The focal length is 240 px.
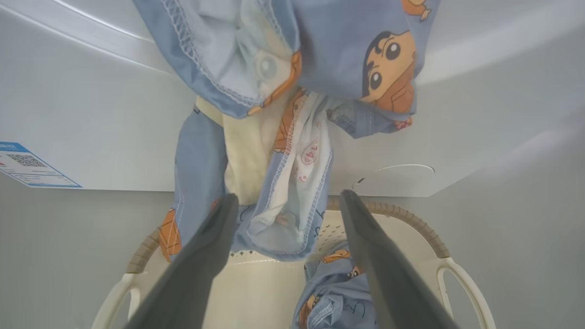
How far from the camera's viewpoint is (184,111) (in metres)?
0.185

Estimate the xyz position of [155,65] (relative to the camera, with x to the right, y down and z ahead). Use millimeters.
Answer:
(-86, -62, 149)

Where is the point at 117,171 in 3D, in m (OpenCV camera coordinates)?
(-0.209, 0.008, 0.282)

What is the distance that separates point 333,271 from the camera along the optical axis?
27.8cm

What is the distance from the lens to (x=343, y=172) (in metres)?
0.274

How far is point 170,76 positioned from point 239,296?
11.11 inches

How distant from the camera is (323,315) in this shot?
242 mm

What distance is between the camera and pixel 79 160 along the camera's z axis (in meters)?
0.268

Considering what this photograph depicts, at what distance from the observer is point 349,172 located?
276 mm

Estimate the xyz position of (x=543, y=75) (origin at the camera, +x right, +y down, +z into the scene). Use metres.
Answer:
(0.168, -0.060, 0.149)

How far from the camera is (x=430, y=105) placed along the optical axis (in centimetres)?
18.1

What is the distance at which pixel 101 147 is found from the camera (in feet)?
0.801

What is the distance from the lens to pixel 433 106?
18.1cm
